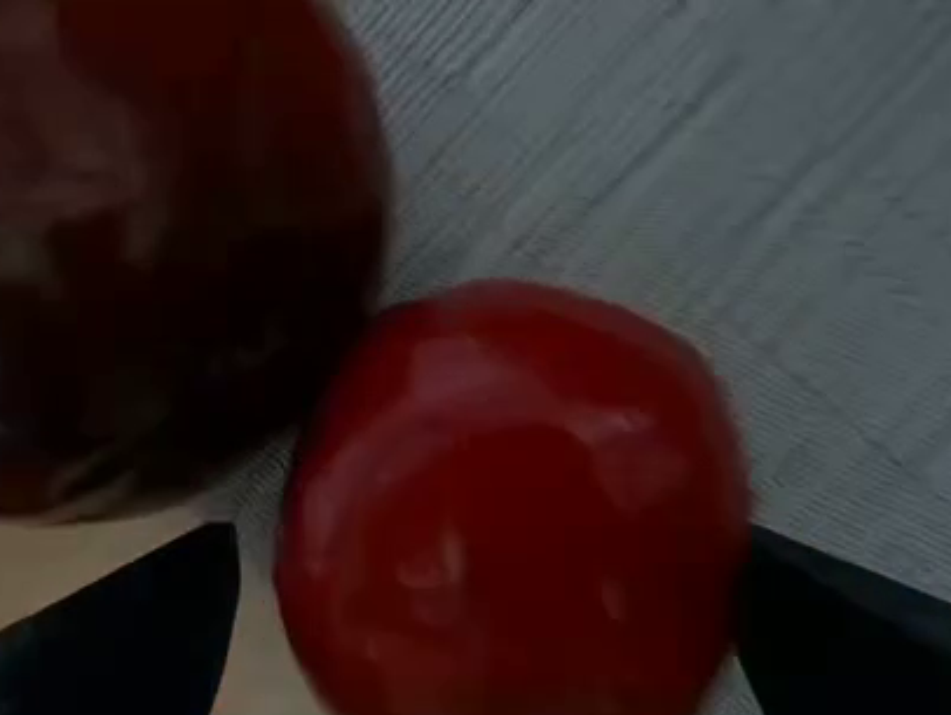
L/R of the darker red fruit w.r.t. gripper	Left
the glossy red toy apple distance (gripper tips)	2.6 centimetres
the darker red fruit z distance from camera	7.2 centimetres
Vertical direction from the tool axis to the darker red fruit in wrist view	Up
